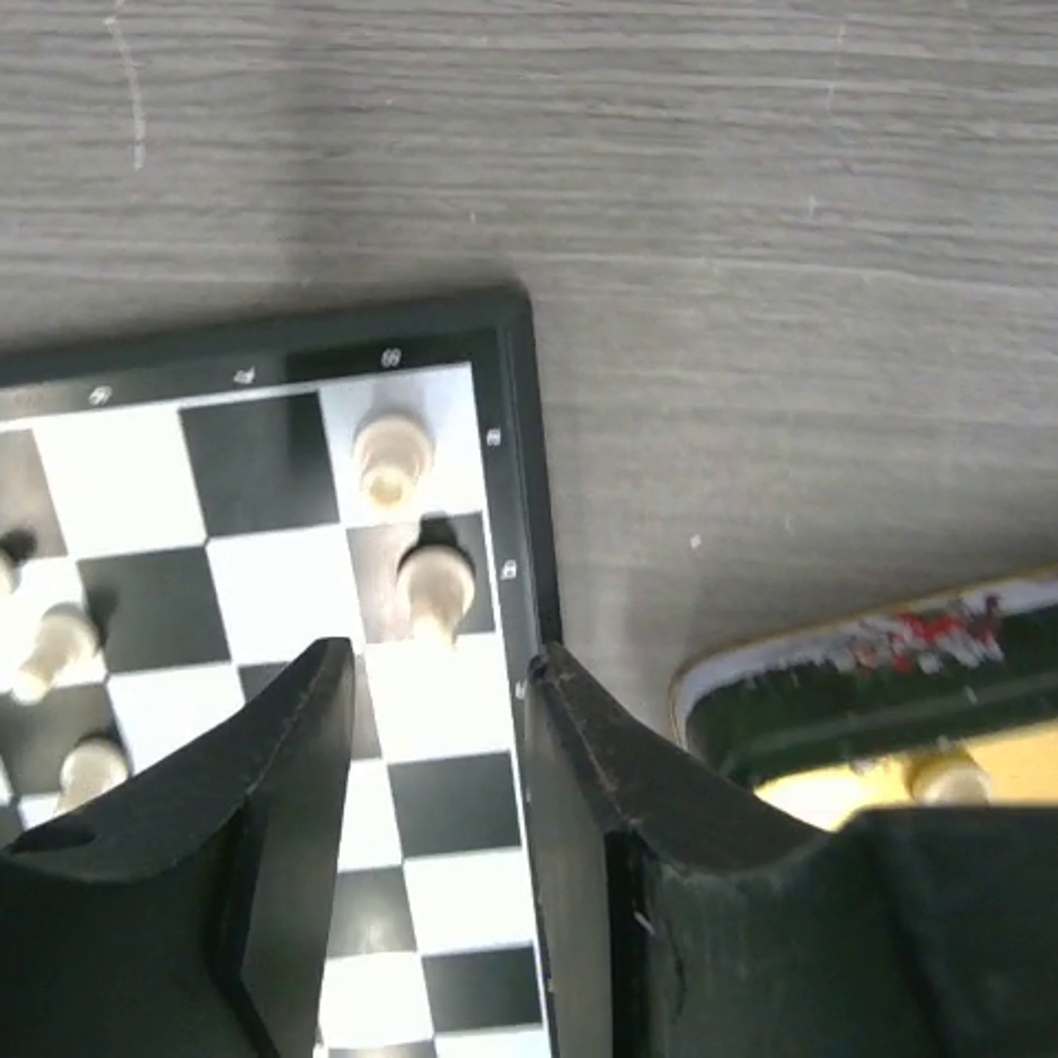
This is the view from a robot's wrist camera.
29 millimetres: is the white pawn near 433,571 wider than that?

nope

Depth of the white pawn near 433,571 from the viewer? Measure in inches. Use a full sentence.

The camera is separated from the white pawn near 433,571 by 8.3 inches.

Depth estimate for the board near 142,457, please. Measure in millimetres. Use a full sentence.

In camera coordinates, the board near 142,457 has a depth of 210 millimetres.

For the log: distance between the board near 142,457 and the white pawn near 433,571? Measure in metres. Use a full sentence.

Going straight from the board near 142,457 to the white pawn near 433,571 covers 0.069 metres.

